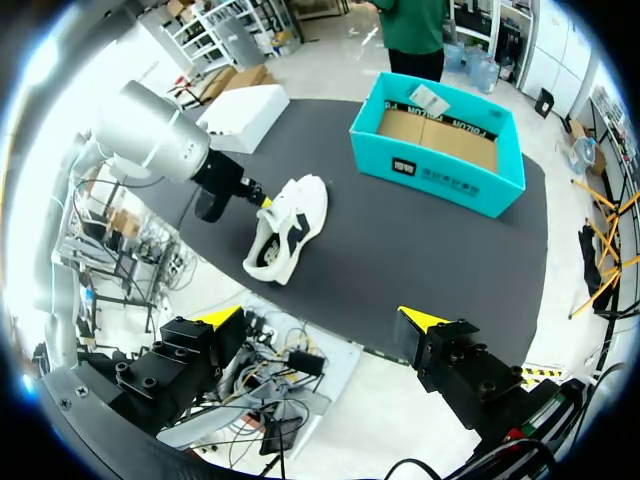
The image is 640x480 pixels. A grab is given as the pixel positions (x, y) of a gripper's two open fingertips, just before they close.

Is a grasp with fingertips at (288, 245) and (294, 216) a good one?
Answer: No

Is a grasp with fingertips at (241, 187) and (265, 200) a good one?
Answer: Yes

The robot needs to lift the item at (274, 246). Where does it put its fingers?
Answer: [[251, 208], [258, 177]]

